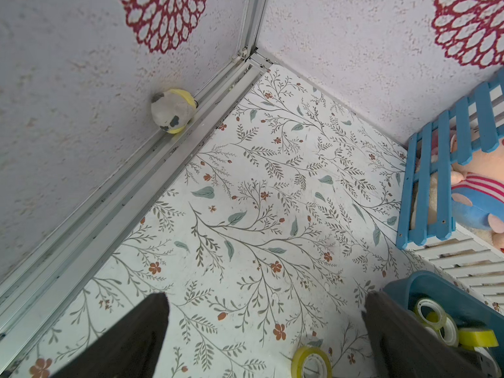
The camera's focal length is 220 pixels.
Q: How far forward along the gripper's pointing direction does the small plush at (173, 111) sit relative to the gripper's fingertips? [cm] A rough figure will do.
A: 29
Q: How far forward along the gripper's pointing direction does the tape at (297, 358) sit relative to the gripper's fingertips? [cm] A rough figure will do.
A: 9
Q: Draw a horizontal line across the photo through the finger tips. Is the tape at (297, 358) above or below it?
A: below
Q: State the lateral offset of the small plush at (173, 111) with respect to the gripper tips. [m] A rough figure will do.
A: left by 0.16
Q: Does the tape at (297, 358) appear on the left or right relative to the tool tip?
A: right
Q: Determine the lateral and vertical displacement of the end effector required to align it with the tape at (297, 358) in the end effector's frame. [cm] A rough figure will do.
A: right by 3, down by 22
